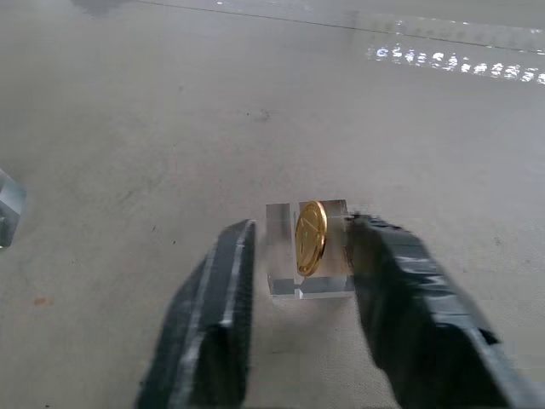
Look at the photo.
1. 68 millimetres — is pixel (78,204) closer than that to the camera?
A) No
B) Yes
A) No
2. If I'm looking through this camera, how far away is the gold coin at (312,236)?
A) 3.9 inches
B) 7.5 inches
A) 3.9 inches
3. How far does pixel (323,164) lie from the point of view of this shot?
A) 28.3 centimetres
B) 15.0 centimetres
B) 15.0 centimetres
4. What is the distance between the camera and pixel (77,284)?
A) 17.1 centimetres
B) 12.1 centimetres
B) 12.1 centimetres
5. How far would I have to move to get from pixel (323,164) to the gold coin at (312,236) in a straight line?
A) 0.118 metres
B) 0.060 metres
B) 0.060 metres
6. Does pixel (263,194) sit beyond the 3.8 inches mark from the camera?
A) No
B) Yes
B) Yes
